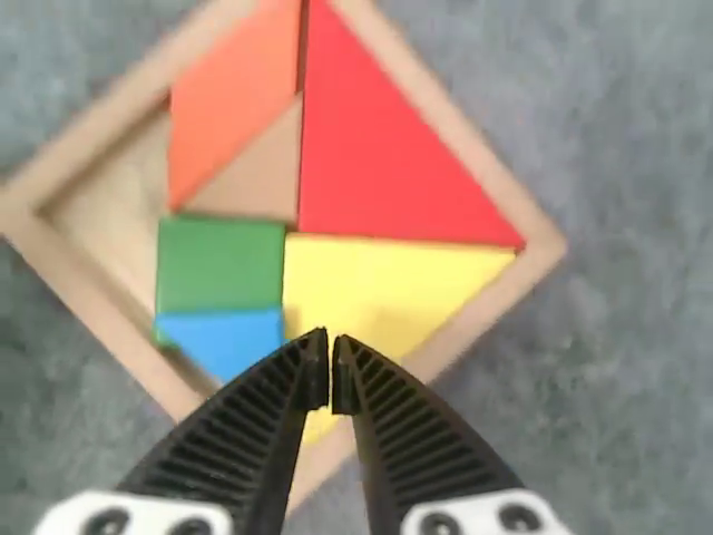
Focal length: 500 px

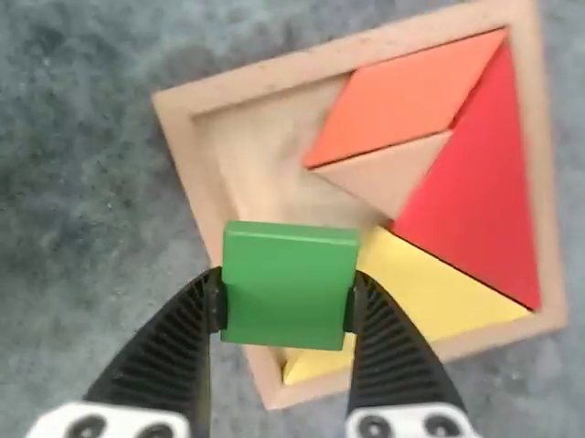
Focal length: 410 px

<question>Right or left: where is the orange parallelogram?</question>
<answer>right</answer>
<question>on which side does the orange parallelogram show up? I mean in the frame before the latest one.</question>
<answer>left</answer>
